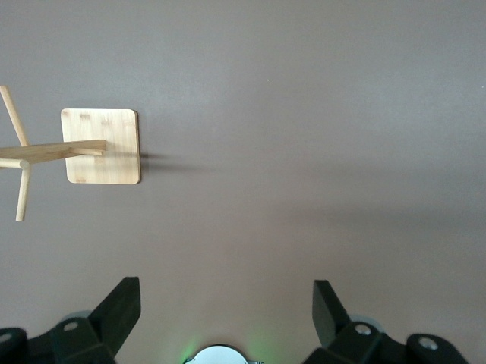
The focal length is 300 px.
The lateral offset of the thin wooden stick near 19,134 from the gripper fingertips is 31.0 centimetres left.
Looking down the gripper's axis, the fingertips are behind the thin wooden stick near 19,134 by 25.8 centimetres.
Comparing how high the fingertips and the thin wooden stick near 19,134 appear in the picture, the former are lower.
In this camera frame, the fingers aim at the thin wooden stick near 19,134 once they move up.
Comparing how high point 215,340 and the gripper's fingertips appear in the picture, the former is lower.
